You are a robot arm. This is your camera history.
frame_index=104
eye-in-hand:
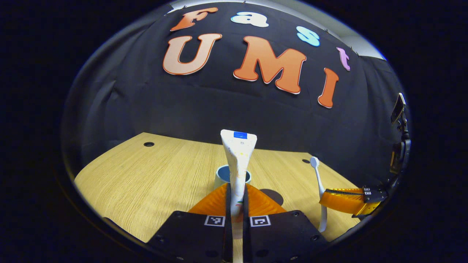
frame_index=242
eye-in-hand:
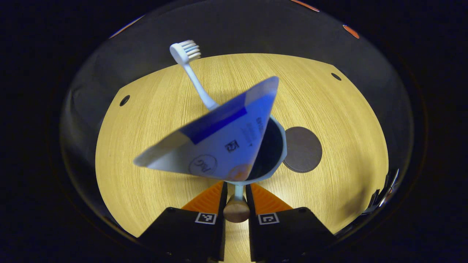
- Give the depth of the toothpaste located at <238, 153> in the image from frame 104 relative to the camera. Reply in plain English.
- 13.8 centimetres.
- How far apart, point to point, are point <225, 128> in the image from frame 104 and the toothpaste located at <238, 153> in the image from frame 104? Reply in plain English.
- Around 52.9 centimetres, point to point.
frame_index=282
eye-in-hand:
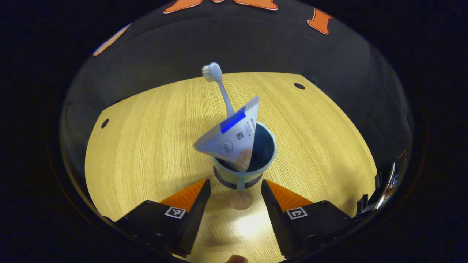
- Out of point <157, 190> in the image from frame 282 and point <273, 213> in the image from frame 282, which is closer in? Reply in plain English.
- Point <273, 213> in the image from frame 282, I think.
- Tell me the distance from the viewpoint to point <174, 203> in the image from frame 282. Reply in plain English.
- Estimated at 7.4 centimetres.
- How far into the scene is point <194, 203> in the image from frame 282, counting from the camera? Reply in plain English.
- Depth: 7.9 centimetres.
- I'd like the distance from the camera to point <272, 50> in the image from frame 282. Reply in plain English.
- It's 36.0 centimetres away.
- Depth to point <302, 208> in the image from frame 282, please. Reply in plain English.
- I'd say 6.2 centimetres.
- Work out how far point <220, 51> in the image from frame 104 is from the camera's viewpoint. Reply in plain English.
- About 49.4 centimetres from the camera.
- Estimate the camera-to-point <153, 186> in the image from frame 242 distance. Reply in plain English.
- Depth: 16.9 centimetres.
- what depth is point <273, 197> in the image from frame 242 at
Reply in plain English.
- Roughly 9.2 centimetres from the viewpoint.
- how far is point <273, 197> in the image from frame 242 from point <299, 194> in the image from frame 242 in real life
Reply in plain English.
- Looks like 11.9 centimetres.
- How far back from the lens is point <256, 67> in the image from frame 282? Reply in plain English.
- It's 44.6 centimetres away.
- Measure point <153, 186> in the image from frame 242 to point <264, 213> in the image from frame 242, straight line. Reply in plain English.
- Roughly 21.2 centimetres in a straight line.
